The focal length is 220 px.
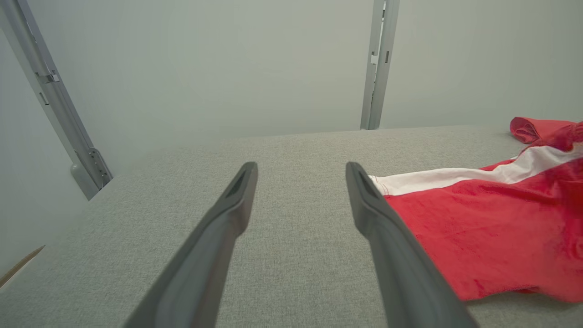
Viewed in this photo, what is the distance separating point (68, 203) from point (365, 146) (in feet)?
2.770

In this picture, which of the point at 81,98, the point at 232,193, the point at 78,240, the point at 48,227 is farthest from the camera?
the point at 81,98

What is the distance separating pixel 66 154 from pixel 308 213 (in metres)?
0.794

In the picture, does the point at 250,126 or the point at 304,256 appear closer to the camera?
the point at 304,256

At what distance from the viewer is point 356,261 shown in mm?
220

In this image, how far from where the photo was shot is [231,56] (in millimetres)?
665

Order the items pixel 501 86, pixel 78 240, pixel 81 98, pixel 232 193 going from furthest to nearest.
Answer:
pixel 501 86 > pixel 81 98 > pixel 78 240 > pixel 232 193

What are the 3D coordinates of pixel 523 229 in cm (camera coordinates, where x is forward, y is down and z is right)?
(21.3, 7.4, 23.3)

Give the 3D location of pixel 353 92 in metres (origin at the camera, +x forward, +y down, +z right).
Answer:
(0.745, -0.215, 0.205)

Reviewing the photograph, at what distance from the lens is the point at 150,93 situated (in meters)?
0.700

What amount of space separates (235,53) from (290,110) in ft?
0.799

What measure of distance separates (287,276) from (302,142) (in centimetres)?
27.5

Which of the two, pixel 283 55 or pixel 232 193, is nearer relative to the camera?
pixel 232 193

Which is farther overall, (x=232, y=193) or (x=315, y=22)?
(x=315, y=22)

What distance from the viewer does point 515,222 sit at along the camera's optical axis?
0.221 meters

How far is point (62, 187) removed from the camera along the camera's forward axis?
61.3 centimetres

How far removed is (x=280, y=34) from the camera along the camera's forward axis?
2.120 ft

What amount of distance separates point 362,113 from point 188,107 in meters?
0.593

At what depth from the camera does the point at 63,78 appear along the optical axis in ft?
2.135

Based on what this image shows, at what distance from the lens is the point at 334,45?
0.670 m

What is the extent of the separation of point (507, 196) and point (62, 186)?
3.232 feet

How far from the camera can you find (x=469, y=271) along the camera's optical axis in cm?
19.0

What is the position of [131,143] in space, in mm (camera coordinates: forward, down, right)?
(782, -45, -574)
